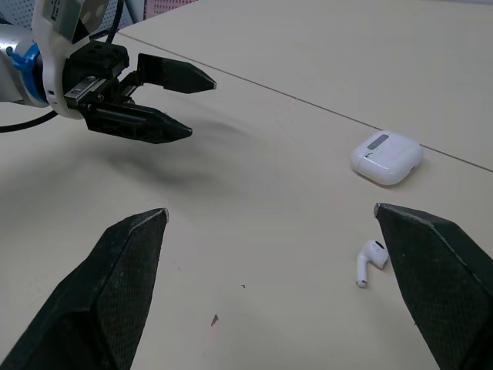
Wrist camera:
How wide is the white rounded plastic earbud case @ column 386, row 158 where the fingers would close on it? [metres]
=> 0.043 metres
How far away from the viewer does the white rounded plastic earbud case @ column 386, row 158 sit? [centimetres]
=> 22.9 centimetres
